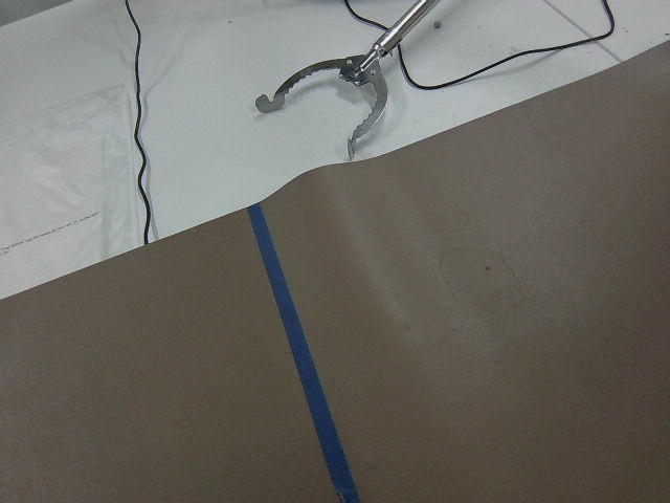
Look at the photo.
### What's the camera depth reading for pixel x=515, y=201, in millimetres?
312 millimeters

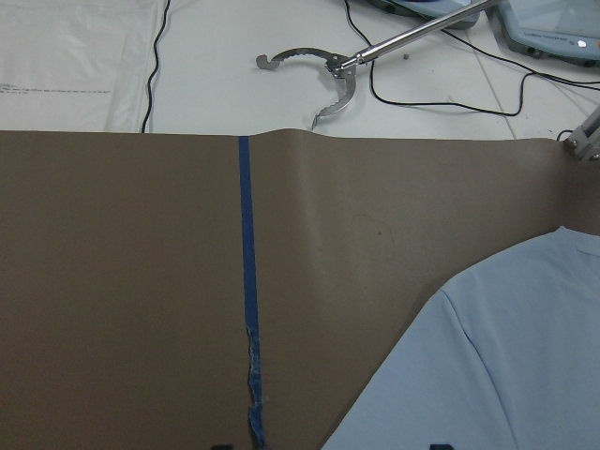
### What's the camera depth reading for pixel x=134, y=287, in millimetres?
342 millimeters

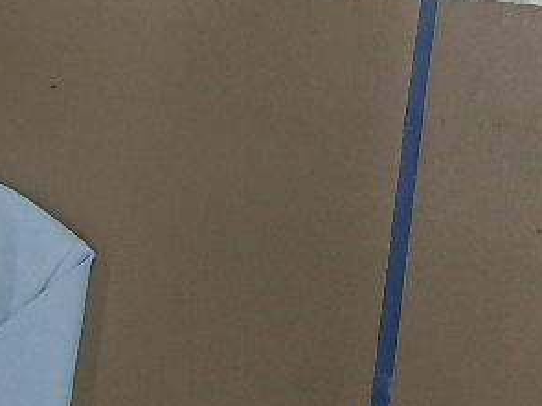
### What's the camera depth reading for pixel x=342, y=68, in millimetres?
493 millimeters

